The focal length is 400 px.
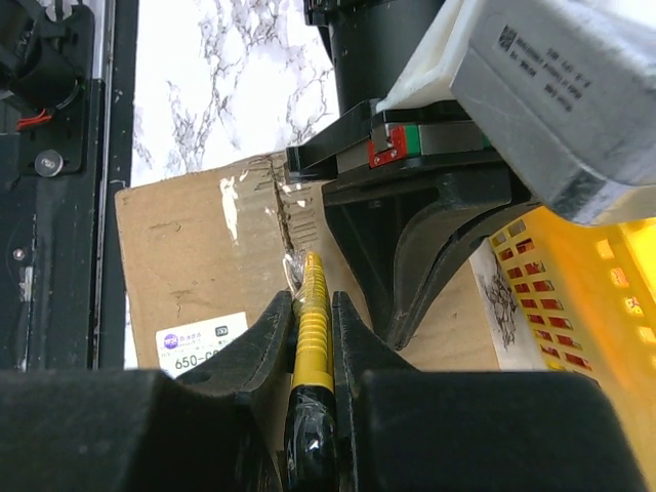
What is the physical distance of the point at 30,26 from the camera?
1.146 ft

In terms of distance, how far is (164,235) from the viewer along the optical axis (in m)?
0.223

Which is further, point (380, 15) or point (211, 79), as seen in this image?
point (211, 79)

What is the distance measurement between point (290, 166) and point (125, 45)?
1.355 feet

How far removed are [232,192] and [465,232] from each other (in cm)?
13.5

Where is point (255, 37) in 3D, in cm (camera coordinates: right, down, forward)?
(-8.4, -23.6, 44.8)

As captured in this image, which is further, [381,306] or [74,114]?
[74,114]

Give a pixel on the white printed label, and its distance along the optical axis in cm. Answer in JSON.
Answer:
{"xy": [201, 343], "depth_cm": 21.3}

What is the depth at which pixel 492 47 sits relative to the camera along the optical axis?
6.8cm

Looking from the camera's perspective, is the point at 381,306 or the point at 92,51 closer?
the point at 381,306

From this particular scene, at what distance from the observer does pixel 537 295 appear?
12.66 inches

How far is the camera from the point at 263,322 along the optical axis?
0.365 ft

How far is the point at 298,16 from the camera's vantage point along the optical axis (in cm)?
44.8

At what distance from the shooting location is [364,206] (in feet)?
0.568

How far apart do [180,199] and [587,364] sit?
11.57 inches

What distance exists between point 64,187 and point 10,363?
7.37 inches

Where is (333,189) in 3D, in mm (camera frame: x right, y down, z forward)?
(1, -26, 177)

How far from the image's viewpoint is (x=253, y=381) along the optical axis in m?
0.072
